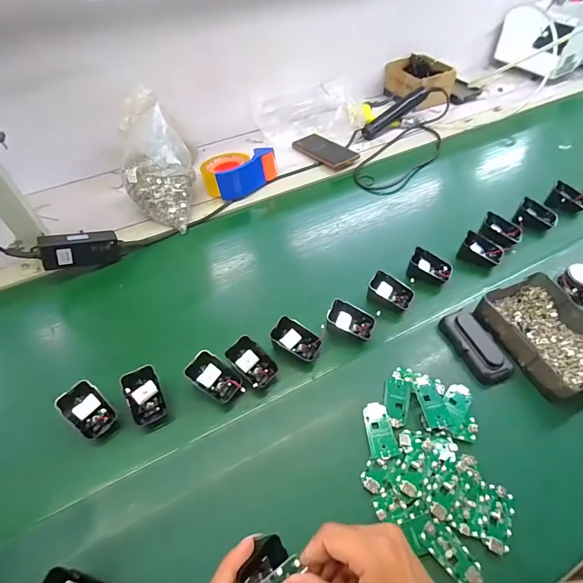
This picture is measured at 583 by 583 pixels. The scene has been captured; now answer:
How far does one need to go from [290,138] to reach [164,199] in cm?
38.5

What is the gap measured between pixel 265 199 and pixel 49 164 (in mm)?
411

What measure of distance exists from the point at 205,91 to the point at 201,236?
48.8 centimetres

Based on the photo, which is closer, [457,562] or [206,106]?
[457,562]

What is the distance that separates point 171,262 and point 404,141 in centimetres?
61.3

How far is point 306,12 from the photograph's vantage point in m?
1.06

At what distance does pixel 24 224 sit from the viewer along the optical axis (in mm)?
573

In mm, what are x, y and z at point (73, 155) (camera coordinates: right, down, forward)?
(-433, -269, 713)

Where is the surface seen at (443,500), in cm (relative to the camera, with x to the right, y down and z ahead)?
(16.3, 22.4, 38.5)

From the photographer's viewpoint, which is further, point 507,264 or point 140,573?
point 507,264

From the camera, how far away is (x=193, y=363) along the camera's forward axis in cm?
46.7

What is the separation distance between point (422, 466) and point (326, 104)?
0.90 metres

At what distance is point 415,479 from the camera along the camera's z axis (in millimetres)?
400

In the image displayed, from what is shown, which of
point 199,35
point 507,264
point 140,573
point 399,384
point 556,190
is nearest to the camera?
point 140,573

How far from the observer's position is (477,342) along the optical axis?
0.48 metres

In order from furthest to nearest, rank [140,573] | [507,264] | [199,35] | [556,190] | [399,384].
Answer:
[199,35] → [556,190] → [507,264] → [399,384] → [140,573]

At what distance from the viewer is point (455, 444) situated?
421mm

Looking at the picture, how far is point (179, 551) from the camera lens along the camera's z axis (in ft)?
1.21

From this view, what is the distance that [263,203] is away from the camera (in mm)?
808

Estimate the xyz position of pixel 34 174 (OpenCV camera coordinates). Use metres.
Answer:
(-0.453, -0.206, 0.634)

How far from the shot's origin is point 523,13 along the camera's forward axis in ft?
3.44

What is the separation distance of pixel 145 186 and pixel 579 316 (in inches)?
28.64

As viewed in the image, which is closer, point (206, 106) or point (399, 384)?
point (399, 384)
